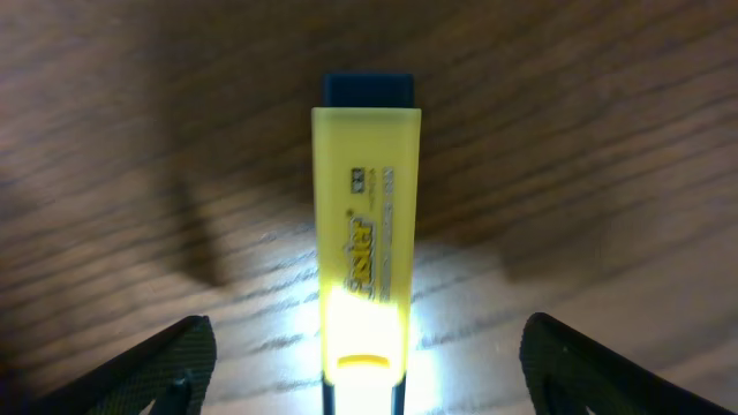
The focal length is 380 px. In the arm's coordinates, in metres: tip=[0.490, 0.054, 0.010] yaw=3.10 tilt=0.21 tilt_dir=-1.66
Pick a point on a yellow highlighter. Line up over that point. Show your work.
Yellow highlighter: pixel (367, 120)
Going straight down, the gripper lands at: (364, 335)
Gap right in the picture: about 0.000 m
Gap up in the picture: about 0.055 m
Picture right, in the arm's axes = (cos(yaw), sin(yaw)) = (cos(3.10), sin(3.10)) = (-0.999, 0.042)
Picture up, in the arm's axes = (-sin(yaw), cos(yaw)) = (-0.042, -0.999)
Move = gap right * picture right + gap up * picture up = 0.000 * (-0.999, 0.042) + 0.055 * (-0.042, -0.999) = (-0.002, -0.055) m
Goal = tip + move = (0.490, 0.054) + (-0.002, -0.055) = (0.488, -0.001) m
Distance to move = sqrt((-0.002)^2 + (-0.055)^2) = 0.055 m
Lined up to begin with (within 0.02 m)? 0.055 >= 0.02, so no
